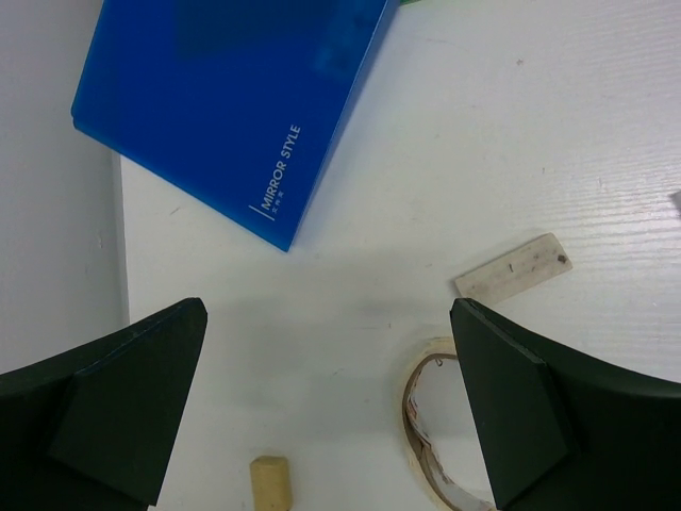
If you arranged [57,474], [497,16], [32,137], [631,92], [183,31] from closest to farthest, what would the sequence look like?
[57,474] → [631,92] → [497,16] → [183,31] → [32,137]

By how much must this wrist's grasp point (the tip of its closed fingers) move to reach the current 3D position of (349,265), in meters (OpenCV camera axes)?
(0.010, -0.014, 0.099)

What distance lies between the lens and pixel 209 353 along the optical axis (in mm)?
287

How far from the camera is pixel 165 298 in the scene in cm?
30.1

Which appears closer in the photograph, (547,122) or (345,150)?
(547,122)

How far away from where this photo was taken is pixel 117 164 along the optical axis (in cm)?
32.9

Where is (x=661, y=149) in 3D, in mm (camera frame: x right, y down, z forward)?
(149, -52, 193)

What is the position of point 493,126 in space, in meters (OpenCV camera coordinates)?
(0.079, -0.072, 0.219)

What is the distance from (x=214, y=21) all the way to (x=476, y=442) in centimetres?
30.7

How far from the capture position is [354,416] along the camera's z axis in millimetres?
249

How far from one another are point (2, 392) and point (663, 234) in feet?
0.799

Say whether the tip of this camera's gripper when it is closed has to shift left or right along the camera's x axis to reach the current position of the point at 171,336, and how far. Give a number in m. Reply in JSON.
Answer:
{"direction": "left", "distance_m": 0.044}

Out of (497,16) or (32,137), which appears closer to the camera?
(497,16)

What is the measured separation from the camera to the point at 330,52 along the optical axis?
23.7 centimetres

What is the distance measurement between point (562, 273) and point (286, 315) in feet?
0.521

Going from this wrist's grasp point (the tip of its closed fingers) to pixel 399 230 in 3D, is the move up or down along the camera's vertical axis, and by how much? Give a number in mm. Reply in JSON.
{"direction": "up", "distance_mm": 34}

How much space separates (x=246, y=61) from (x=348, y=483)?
0.271 m

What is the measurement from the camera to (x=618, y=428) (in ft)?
0.195

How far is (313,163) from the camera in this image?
0.779 ft

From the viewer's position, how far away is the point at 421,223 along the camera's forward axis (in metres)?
0.233

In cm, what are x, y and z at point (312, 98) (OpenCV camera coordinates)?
(-1.8, -9.4, 24.0)

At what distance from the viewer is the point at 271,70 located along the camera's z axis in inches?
10.02

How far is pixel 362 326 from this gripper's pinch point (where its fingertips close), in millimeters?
101

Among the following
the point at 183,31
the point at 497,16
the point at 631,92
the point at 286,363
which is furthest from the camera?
the point at 183,31

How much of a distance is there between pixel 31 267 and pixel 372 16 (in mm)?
330

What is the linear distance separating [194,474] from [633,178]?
0.326 meters
